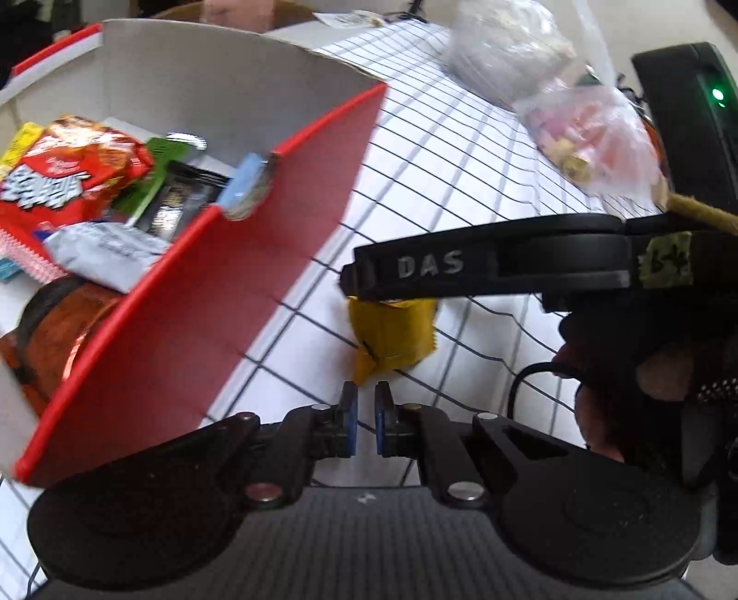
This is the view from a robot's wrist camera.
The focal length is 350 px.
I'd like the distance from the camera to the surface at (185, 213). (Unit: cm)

Roughly 17.3 cm from the viewpoint.

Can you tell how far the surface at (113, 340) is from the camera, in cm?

I'd say 6.3 cm.

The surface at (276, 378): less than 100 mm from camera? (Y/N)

N

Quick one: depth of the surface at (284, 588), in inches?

About 1.4 in from the camera.

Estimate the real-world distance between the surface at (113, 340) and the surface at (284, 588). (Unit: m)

That's roughly 0.062 m.

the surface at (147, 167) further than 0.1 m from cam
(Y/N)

Y

